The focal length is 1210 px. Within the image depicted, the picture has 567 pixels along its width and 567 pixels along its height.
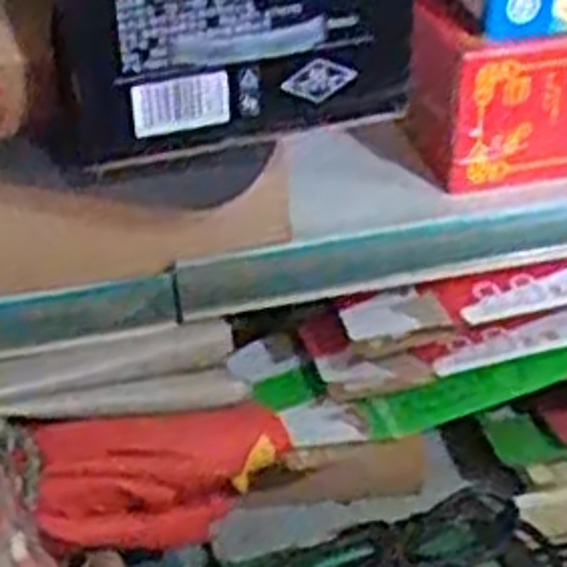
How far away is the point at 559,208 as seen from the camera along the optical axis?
1072 mm

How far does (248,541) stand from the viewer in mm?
1135

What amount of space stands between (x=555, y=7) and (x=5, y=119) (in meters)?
0.473

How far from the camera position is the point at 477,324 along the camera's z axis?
1.076 meters

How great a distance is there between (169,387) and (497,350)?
0.969 feet

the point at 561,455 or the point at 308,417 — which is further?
the point at 561,455

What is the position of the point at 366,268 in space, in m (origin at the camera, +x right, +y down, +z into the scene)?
(0.070, -0.012, 1.053)

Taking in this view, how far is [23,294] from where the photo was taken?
970 mm

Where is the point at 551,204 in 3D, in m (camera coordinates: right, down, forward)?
(0.227, -0.066, 1.072)

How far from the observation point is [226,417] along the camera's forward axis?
3.238 feet

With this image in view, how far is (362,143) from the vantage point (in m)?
1.115

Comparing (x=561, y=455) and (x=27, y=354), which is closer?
(x=27, y=354)

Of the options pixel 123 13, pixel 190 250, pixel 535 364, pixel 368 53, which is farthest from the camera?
pixel 535 364

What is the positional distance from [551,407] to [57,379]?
46.1cm

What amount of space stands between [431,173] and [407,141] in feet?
0.122

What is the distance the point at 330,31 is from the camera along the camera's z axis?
2.874 feet

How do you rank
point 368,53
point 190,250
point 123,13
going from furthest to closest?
point 190,250, point 368,53, point 123,13

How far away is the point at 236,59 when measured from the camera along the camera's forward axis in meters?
0.854

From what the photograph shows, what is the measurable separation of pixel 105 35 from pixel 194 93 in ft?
0.246

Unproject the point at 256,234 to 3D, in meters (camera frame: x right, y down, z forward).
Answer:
(-0.023, -0.040, 1.003)

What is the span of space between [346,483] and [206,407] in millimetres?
238

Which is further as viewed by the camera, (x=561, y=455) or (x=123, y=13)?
(x=561, y=455)

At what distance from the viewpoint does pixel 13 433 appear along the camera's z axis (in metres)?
0.937
